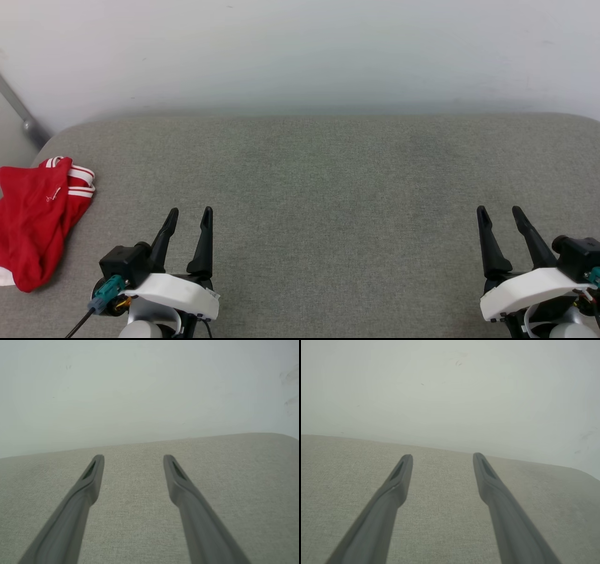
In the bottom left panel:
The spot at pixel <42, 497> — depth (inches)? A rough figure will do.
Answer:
12 in
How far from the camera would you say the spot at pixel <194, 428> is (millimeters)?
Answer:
603 mm
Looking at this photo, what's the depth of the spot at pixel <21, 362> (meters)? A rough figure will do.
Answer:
0.48 m
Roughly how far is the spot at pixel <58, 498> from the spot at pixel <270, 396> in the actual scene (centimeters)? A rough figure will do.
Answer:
70 cm
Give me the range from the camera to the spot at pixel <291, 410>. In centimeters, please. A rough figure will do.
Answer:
57 cm
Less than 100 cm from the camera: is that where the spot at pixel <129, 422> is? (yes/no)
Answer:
Yes
